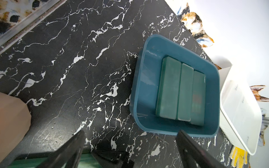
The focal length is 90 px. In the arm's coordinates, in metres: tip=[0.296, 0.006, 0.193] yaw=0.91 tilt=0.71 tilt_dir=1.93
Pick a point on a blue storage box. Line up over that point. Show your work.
Blue storage box: at (145, 73)
Where the gripper would land: (104, 108)
Offset right in the picture ≈ 0.132 m
Offset up in the picture ≈ 0.106 m
Picture right, in the arm's axes = (cos(yaw), sin(yaw)) = (cos(0.91), sin(0.91)) = (0.614, 0.790)
Picture up, in the arm's axes = (-sin(yaw), cos(yaw)) = (-0.790, 0.614)
Move = offset right × picture right + offset up × picture up = 0.132 × (0.614, 0.790) + 0.106 × (-0.790, 0.614) = (-0.003, 0.169) m
Goal = tip + move = (0.296, 0.006) + (-0.003, 0.169) = (0.293, 0.175) m
Distance to move = √((-0.003)² + 0.169²) = 0.169 m
Lined up before the move (within 0.02 m)? 0.169 ≥ 0.02, so no
